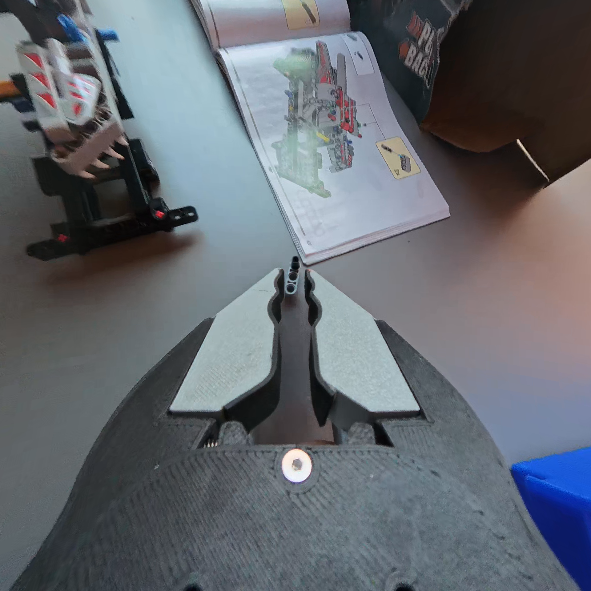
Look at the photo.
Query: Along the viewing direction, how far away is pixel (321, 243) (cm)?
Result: 17.2 centimeters
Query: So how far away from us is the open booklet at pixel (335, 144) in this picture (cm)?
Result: 19.7 centimeters
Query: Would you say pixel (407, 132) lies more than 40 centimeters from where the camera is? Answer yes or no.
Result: no
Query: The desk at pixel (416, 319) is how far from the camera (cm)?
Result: 16.8 centimeters
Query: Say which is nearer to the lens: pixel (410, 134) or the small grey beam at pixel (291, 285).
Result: the small grey beam at pixel (291, 285)
